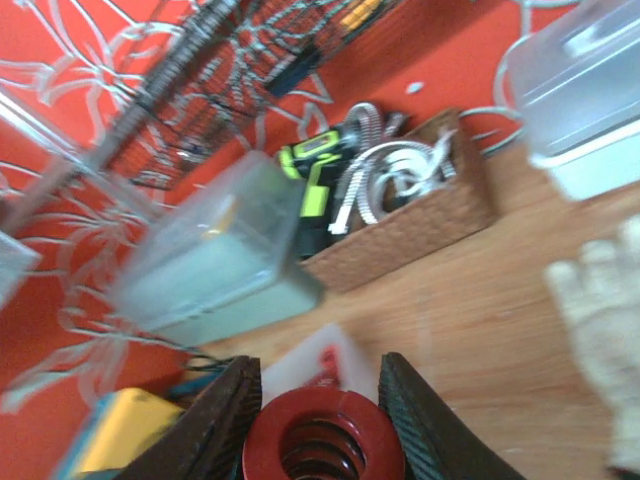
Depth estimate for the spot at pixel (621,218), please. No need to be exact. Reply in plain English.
Depth: 15 in.
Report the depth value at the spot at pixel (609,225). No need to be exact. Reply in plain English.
That's 15 in.
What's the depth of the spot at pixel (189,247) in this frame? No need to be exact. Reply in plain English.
It's roughly 23 in from the lens.
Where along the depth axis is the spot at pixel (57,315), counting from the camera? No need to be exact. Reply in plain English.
Close to 28 in.
